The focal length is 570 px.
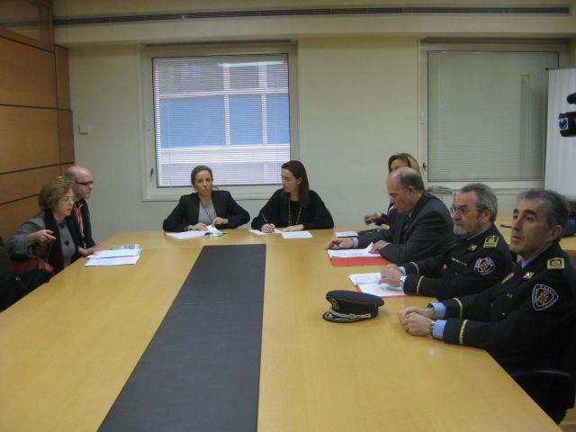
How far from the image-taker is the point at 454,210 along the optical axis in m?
2.76

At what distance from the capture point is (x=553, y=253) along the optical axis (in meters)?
2.07

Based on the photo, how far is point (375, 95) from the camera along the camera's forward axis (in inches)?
231

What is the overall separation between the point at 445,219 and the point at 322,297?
0.94 m

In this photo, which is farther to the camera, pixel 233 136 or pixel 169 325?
pixel 233 136

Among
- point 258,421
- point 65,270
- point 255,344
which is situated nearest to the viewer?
point 258,421

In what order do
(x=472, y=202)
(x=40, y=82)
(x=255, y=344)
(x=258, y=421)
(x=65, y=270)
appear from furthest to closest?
(x=40, y=82) > (x=65, y=270) > (x=472, y=202) > (x=255, y=344) > (x=258, y=421)

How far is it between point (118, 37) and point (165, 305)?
3.94 meters

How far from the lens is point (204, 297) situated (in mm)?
2695

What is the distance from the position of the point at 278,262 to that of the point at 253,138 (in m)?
2.98

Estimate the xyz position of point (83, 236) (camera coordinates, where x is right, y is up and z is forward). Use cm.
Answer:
(-154, -15, 426)

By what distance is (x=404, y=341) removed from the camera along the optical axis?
203cm

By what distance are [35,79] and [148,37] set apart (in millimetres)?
1153

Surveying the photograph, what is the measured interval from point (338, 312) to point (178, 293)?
87 centimetres

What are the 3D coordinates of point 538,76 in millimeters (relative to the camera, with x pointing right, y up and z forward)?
(2691, 1493, 6102)

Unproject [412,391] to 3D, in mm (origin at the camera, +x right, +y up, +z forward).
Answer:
(358, -503, 1634)

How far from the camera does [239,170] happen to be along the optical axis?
6188mm

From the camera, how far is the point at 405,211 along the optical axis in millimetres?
3318

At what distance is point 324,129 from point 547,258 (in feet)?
13.1

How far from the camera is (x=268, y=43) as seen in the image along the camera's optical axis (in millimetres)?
5973

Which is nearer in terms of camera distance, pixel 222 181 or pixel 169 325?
pixel 169 325

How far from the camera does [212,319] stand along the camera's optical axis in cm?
237

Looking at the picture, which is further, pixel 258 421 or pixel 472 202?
pixel 472 202
